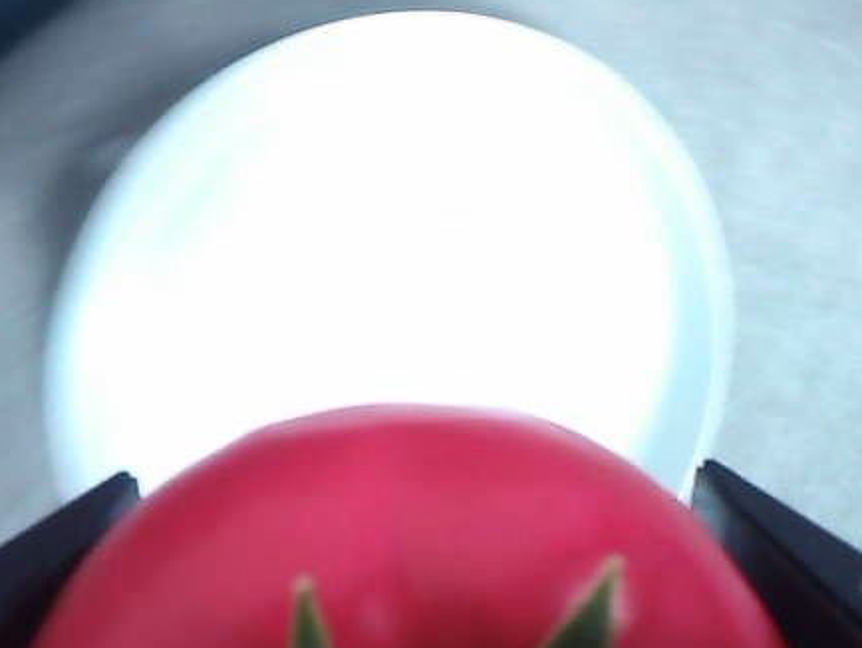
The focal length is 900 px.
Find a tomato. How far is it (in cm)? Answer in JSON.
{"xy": [418, 583], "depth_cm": 7.8}
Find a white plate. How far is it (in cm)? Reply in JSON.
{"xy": [390, 237], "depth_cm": 25.5}
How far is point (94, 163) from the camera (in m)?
0.234
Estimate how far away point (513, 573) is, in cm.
7.9
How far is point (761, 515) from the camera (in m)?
0.104
